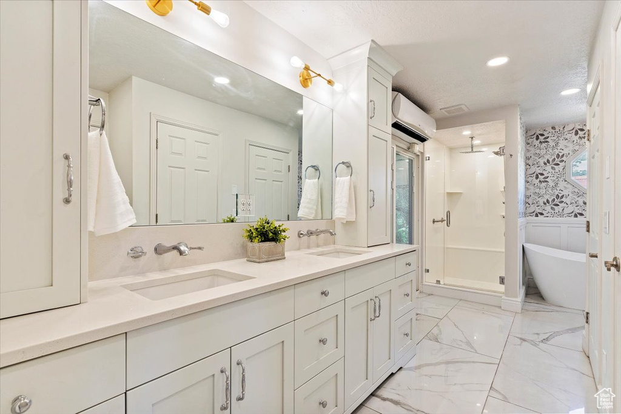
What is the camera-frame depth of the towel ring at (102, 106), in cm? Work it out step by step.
Opposite edges: (100, 97), (100, 133)
True span parallel to the image plane ≈ 13.6 cm
Apparent span = 133 - 97 = 36 px
Focal length ≈ 290 px
Depth = focal length × true span / apparent span = 290 × 13.6 / 36 = 109.6 cm
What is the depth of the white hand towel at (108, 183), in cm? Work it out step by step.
Opposite edges: (105, 132), (105, 235)
True span parallel to the image plane ≈ 38.1 cm
Apparent span = 235 - 132 = 103 px
Depth = focal length × true span / apparent span = 290 × 38.1 / 103 = 107.3 cm
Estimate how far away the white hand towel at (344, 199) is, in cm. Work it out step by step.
Opposite edges: (344, 176), (344, 222)
True span parallel to the image plane ≈ 36.0 cm
Apparent span = 222 - 176 = 46 px
Depth = focal length × true span / apparent span = 290 × 36.0 / 46 = 227.0 cm
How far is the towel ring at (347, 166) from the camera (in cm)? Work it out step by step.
Opposite edges: (334, 169), (352, 169)
True span parallel to the image plane ≈ 15.0 cm
Apparent span = 352 - 334 = 18 px
Depth = focal length × true span / apparent span = 290 × 15.0 / 18 = 241.7 cm
